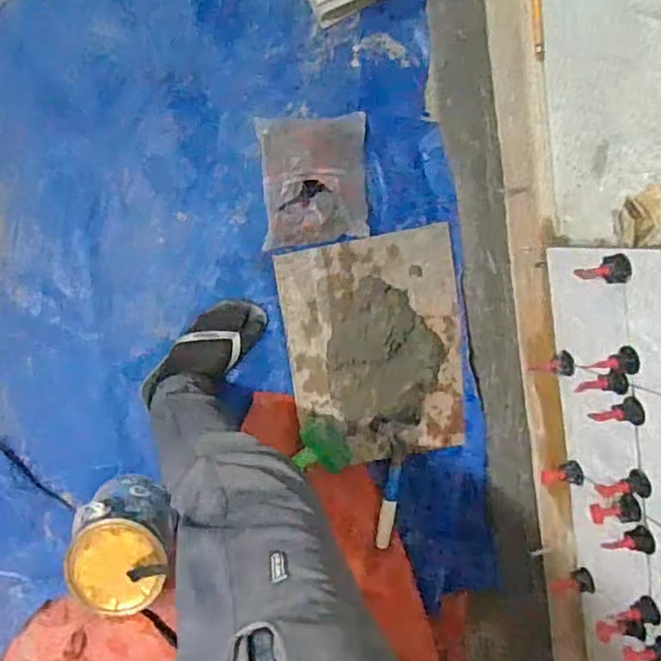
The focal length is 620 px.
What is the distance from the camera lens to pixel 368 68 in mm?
1148

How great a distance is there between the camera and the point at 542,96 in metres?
0.810

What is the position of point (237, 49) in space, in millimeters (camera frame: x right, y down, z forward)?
(-170, -514, 1098)

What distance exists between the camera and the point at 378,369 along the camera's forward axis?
1214 mm

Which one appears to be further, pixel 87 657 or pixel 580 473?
pixel 87 657

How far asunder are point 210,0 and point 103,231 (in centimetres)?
46.0

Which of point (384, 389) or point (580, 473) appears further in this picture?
point (384, 389)

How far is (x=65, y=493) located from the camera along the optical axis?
1.185 metres

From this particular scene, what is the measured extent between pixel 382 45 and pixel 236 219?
42.0 cm

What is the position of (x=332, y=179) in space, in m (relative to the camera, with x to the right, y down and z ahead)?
(0.002, -0.275, 1.118)

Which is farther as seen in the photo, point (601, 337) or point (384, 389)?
point (384, 389)

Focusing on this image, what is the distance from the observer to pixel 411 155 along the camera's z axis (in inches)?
46.82

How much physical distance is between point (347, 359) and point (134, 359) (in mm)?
413

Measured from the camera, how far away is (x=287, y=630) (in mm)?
442

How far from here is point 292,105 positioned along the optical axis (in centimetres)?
114.2

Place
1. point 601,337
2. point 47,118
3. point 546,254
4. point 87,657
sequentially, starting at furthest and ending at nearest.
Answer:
point 87,657 > point 47,118 > point 546,254 > point 601,337

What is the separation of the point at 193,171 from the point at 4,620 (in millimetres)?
960

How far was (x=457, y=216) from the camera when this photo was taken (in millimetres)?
1167

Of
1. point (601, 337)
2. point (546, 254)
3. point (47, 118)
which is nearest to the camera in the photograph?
point (601, 337)

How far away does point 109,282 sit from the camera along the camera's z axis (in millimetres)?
1142

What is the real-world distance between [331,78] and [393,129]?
0.151m

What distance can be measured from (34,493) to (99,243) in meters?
0.509

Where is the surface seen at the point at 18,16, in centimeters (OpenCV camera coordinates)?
(-56.4, -57.0, 104.6)
